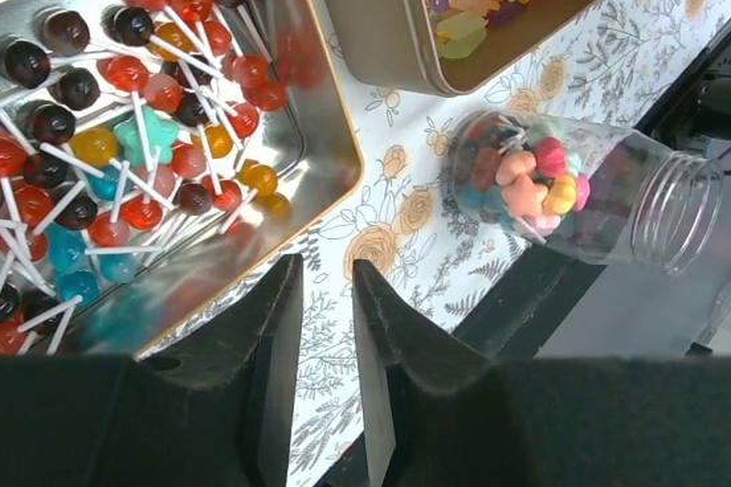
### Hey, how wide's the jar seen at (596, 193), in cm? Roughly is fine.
7

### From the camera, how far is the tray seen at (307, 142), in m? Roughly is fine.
0.25

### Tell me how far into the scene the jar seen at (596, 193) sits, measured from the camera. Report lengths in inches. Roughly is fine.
10

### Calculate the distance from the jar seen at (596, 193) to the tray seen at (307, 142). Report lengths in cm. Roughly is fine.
15

